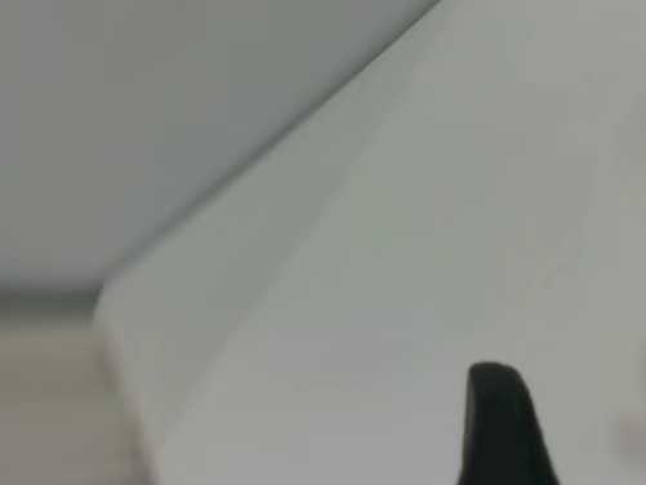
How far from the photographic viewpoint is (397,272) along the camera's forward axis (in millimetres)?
563

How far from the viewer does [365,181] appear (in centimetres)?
58.6

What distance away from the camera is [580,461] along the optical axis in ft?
1.583

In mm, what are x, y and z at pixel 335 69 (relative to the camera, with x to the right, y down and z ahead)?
(10, -132, 599)

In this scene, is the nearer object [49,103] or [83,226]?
[49,103]

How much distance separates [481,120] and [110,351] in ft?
1.273

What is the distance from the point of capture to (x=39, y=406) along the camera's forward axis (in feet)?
2.281

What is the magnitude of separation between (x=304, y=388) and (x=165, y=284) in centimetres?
16.8

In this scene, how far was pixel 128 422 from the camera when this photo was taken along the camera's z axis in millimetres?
691

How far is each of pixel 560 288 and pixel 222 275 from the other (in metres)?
0.279

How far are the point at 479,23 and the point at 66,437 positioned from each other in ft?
1.578

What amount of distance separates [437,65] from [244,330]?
25.5 cm

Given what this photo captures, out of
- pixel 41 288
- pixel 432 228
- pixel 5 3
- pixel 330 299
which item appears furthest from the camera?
pixel 41 288

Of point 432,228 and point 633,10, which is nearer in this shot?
point 633,10

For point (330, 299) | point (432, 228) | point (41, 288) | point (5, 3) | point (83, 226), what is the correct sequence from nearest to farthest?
point (5, 3)
point (432, 228)
point (330, 299)
point (83, 226)
point (41, 288)

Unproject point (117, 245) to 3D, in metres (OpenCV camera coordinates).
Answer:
(-0.180, 0.003, 0.706)

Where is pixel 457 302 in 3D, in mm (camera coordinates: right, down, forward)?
(92, 41, 537)

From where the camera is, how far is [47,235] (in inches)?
25.69

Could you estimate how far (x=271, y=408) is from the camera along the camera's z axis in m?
0.612

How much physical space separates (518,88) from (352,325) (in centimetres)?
20.6

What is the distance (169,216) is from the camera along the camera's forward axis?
69.1cm

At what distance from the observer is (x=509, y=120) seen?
20.82 inches

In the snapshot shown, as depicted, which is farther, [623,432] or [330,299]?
[330,299]
